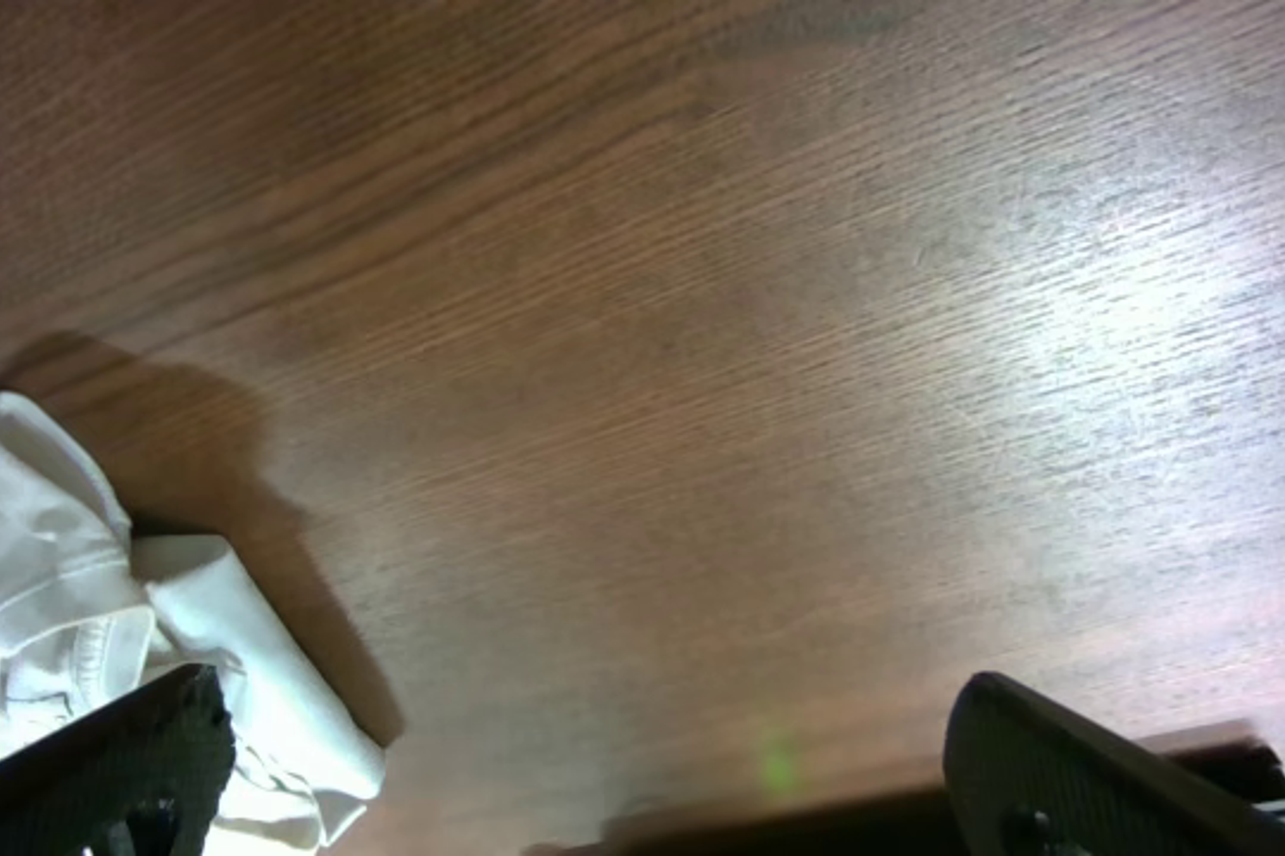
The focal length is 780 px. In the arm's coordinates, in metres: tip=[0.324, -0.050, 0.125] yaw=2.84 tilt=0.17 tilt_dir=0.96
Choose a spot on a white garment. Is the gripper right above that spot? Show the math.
White garment: at (1, 626)
Going straight down, the gripper lands at: (616, 277)
Error right in the image ≈ -0.204 m
Error up in the image ≈ -0.117 m
Image right, in the arm's axes = (cos(yaw), sin(yaw)) = (cos(2.84), sin(2.84)) = (-0.955, 0.297)
Image up, in the arm's axes = (-sin(yaw), cos(yaw)) = (-0.297, -0.955)
Move = error right · image right + error up · image up = -0.204 · (-0.955, 0.297) + (-0.117) · (-0.297, -0.955) = (0.230, 0.051) m
Target = tip + move = (0.324, -0.050) + (0.230, 0.051) = (0.554, 0.001) m
Distance to move = √(0.230² + 0.051²) = 0.236 m
Lined up (within 0.02 m)? 0.236 ≥ 0.02, so no
